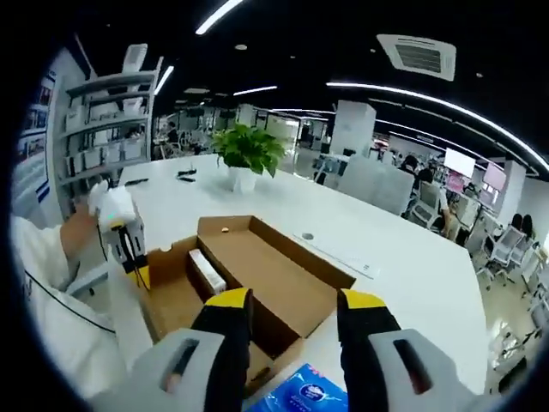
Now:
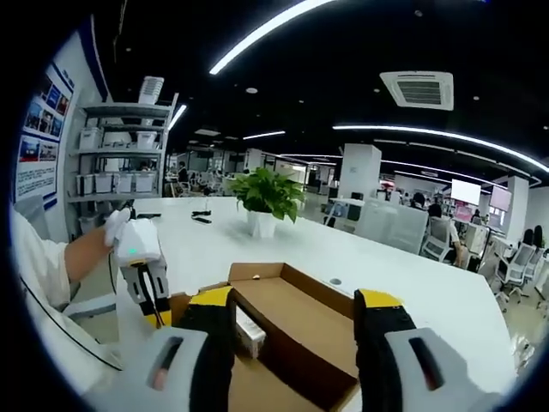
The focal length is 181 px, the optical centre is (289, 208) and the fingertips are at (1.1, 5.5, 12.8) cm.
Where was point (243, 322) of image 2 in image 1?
[208, 273]
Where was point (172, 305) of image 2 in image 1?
[150, 261]
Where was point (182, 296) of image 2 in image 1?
[157, 252]
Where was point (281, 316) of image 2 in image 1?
[242, 268]
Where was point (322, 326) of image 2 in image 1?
[280, 279]
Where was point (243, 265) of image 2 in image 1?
[210, 219]
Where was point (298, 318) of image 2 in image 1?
[257, 269]
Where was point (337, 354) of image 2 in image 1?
[291, 308]
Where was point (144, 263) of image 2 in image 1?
[123, 226]
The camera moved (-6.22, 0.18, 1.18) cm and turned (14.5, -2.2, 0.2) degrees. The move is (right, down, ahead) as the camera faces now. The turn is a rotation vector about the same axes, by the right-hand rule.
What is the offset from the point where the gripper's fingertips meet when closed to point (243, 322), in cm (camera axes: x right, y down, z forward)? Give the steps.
In image 1: (208, 273)
Lens distortion: too large to triangulate
Estimated depth: about 24.4 cm
Right of the camera: about -7.4 cm
Down from the camera: about 18.4 cm
From the fingertips = (right, down, depth) - fingertips = (-7.4, 18.4, 24.4) - (1.1, 5.5, 12.8) = (-8.5, 12.9, 11.6) cm
Between the fingers? no
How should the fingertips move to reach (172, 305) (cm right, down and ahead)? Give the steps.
In image 1: (150, 261)
Lens distortion: too large to triangulate
Estimated depth: about 23.0 cm
Right of the camera: about -20.0 cm
Down from the camera: about 16.5 cm
From the fingertips = (right, down, depth) - fingertips = (-20.0, 16.5, 23.0) - (1.1, 5.5, 12.8) = (-21.1, 11.0, 10.2) cm
Between the fingers? no
